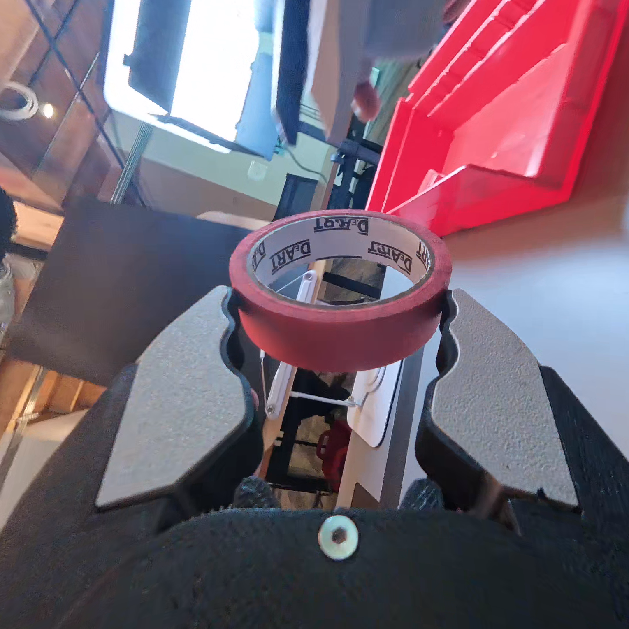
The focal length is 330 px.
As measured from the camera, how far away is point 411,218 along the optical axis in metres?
0.398

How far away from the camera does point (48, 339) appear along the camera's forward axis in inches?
22.06

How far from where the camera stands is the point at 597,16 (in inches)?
9.00

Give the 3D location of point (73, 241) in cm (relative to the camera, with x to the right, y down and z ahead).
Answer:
(-40.0, -12.3, 59.2)

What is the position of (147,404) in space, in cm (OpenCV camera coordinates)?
(-3.7, 2.0, 7.9)

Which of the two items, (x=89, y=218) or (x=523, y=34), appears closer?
(x=523, y=34)

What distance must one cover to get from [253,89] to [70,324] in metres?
0.513

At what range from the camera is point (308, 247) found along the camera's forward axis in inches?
7.06

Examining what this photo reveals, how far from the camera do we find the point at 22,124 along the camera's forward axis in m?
3.377

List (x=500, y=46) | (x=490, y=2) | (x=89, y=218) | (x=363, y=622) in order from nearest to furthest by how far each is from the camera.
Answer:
(x=363, y=622) < (x=490, y=2) < (x=500, y=46) < (x=89, y=218)

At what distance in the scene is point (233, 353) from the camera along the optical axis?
0.105 metres

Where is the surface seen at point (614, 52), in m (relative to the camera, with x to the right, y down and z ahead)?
(0.247, -0.215, 0.249)

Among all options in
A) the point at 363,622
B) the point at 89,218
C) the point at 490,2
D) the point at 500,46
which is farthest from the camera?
the point at 89,218

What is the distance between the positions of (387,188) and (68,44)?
474.0cm

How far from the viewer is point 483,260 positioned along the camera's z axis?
35.2 cm

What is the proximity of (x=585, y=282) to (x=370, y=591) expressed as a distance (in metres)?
0.273

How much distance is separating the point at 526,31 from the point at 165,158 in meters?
5.268

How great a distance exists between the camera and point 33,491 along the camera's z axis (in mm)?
64

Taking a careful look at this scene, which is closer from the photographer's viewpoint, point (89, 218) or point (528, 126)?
point (528, 126)

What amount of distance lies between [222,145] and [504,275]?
502 mm

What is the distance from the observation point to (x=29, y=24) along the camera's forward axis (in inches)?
106.34

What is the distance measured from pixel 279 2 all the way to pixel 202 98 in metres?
0.348
